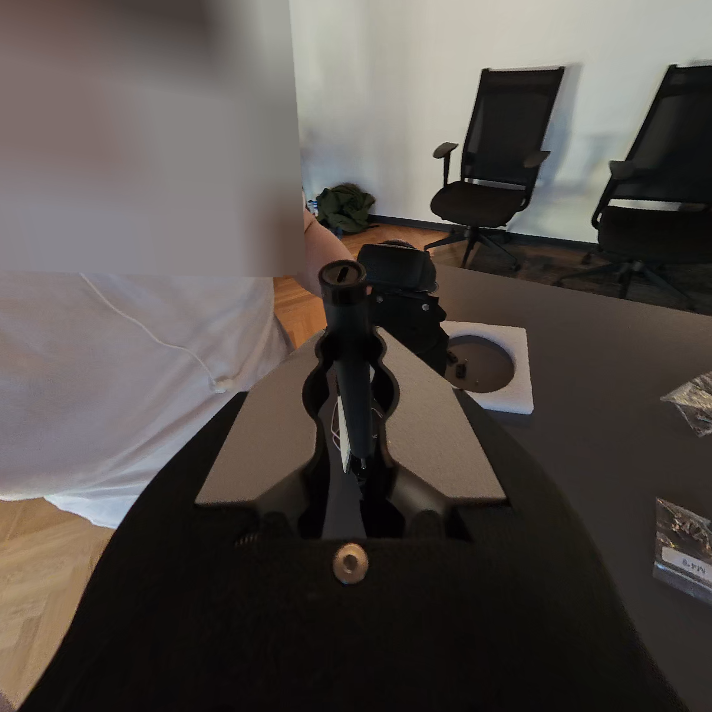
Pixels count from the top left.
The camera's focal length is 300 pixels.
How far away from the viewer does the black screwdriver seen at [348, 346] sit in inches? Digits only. 4.9
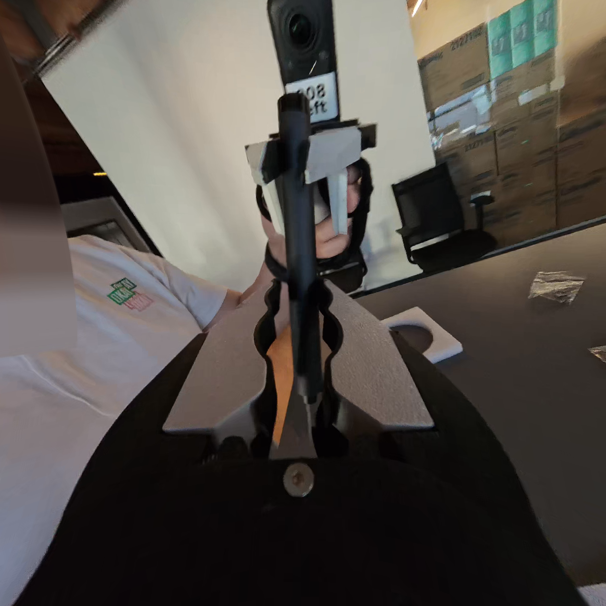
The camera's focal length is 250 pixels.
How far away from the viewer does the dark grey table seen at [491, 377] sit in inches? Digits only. 11.2
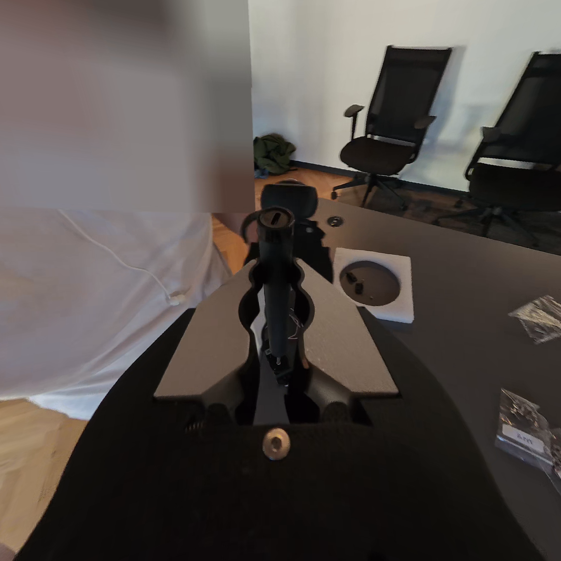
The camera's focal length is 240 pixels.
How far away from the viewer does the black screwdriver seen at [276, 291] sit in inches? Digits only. 5.2
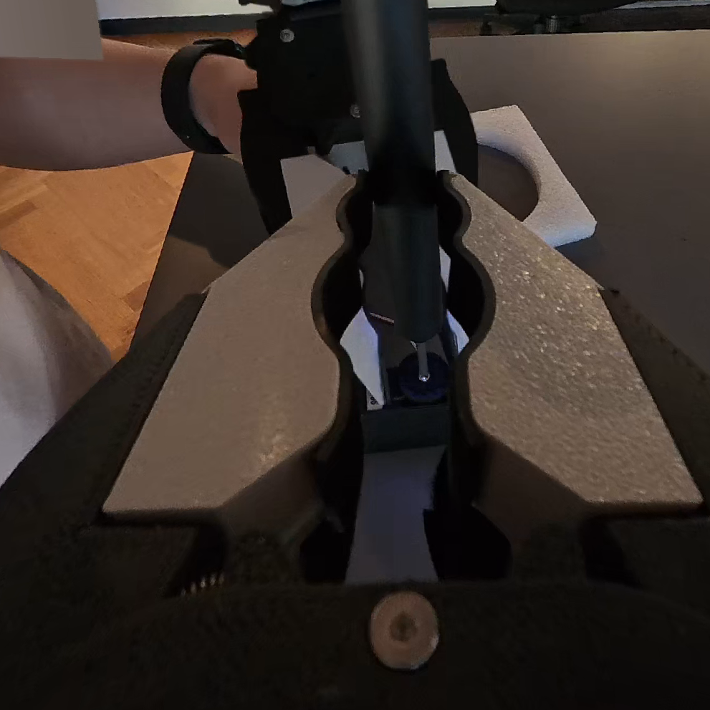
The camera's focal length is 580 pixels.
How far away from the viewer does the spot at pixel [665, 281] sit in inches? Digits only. 11.6
